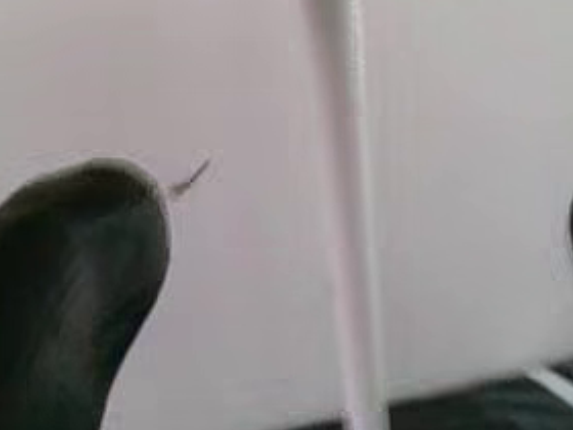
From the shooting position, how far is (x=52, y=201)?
0.274 ft

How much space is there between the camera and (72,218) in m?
0.08

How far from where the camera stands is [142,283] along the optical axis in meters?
0.09

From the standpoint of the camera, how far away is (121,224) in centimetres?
8.8

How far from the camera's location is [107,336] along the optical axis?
0.272ft

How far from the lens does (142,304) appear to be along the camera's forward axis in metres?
0.09
